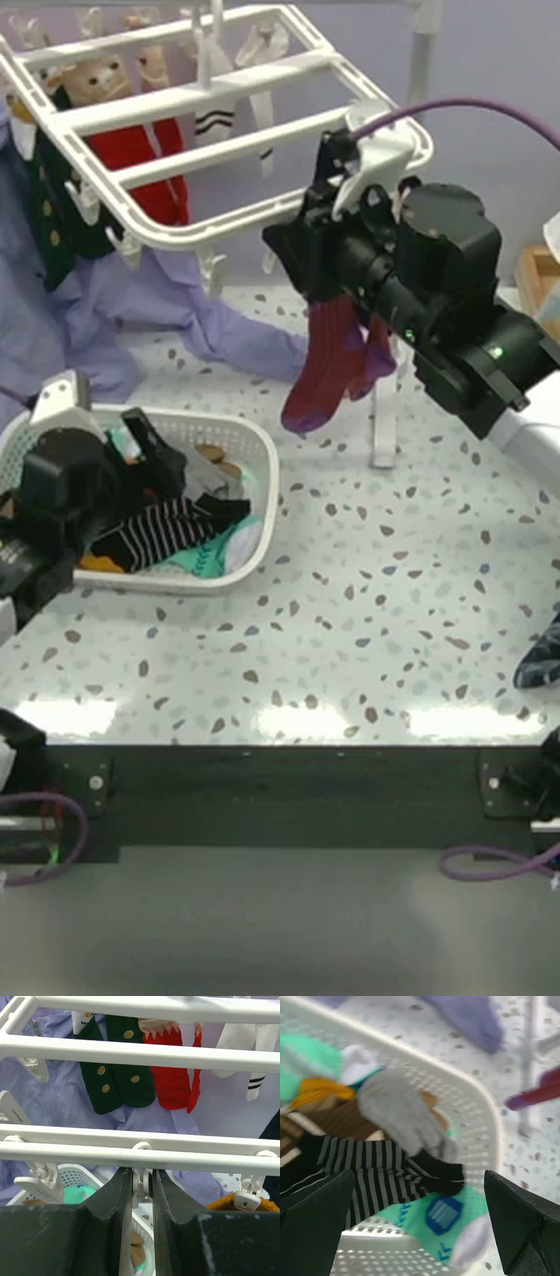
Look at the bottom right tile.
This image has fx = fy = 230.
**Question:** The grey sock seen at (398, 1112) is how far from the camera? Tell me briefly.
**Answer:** 26.6 centimeters or so.

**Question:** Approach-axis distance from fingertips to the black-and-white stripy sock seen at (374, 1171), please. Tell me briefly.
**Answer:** That'd be 6.5 centimeters.

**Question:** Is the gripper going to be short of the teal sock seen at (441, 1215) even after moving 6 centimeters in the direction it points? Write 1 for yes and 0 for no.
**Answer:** 0

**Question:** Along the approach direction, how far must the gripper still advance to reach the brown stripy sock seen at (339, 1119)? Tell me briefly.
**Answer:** The brown stripy sock seen at (339, 1119): 9.7 centimeters.

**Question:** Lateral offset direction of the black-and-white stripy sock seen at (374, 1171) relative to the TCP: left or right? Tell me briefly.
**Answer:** Left, judging by the image.

